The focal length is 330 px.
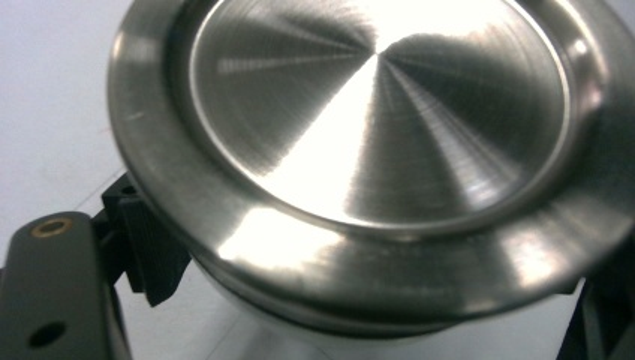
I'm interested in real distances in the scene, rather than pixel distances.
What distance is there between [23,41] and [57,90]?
0.162 ft

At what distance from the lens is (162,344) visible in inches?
4.98

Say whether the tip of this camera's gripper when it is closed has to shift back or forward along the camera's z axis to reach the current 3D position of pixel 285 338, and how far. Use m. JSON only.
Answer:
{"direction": "forward", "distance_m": 0.020}

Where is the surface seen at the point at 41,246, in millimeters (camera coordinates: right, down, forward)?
(-57, 14, 66)

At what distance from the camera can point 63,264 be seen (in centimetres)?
6.3

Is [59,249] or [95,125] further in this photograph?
[95,125]

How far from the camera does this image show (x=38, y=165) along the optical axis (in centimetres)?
16.1

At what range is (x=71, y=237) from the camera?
70 mm

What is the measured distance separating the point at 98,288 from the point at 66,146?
14.5 centimetres

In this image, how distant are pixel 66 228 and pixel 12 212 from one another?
0.116m

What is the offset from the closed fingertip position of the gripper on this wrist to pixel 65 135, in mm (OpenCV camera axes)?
(-137, -19, 61)

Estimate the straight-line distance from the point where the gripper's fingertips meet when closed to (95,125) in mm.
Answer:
141

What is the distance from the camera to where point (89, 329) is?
0.050 meters

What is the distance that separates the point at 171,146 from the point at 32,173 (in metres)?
0.151

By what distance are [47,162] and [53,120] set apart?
0.086ft

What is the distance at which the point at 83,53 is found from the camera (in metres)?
0.193

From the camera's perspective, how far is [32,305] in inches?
2.11

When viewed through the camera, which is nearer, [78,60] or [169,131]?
[169,131]

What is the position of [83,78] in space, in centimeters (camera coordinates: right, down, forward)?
(-13.5, -5.8, 18.5)

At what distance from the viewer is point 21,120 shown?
0.566 ft

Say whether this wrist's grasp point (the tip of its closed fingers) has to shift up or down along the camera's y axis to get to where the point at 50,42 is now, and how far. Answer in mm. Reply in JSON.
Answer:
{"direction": "up", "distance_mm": 79}

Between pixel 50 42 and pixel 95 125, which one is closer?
pixel 95 125

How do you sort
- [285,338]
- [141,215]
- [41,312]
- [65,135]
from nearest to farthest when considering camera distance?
[41,312] → [141,215] → [285,338] → [65,135]

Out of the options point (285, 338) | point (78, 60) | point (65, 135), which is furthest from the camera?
point (78, 60)

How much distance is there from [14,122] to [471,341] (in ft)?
0.805

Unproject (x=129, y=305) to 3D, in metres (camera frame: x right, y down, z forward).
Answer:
(-0.077, 0.051, 0.133)

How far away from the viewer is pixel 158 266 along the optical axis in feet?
0.274
